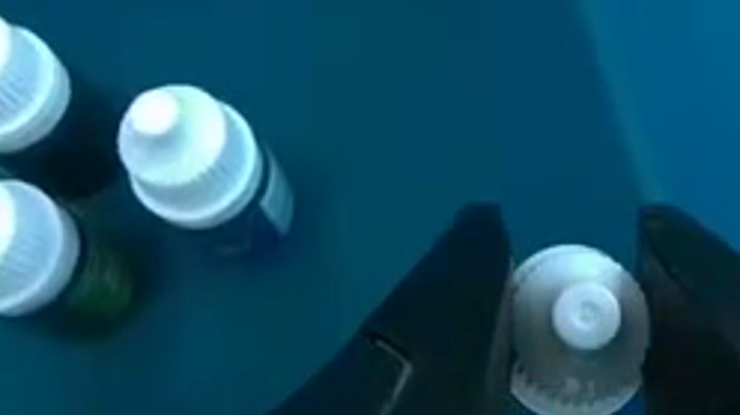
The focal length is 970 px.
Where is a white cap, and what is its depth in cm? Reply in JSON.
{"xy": [577, 294], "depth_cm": 10.0}
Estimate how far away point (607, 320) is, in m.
0.100
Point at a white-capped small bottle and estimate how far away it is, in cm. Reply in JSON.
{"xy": [207, 174], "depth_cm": 12.7}
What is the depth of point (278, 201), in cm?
15.2
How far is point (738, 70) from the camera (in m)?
0.135
